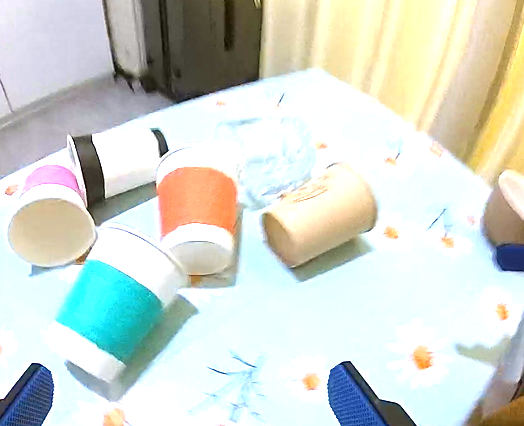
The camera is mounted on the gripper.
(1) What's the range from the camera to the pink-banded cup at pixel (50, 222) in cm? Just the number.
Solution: 23.6
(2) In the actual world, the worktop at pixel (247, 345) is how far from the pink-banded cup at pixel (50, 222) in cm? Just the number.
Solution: 18.3
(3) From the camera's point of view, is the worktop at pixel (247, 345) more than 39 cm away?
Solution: no
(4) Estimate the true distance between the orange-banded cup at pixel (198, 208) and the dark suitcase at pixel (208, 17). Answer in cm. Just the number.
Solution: 102.7
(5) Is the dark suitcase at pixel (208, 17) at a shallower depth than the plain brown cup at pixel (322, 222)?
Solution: no
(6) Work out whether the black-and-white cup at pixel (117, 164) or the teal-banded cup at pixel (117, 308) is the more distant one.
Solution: black-and-white cup
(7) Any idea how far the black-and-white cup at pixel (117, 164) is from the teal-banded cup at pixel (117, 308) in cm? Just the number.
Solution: 15.2
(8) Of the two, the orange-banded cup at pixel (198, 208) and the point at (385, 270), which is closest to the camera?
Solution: orange-banded cup at pixel (198, 208)
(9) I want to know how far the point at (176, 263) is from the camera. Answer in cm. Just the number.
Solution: 21.7
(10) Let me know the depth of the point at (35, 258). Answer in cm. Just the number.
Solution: 24.5
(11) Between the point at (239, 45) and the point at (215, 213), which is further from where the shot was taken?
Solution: point at (239, 45)
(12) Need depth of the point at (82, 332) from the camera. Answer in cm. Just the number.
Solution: 17.3
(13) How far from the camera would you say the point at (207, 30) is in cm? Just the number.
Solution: 105.8
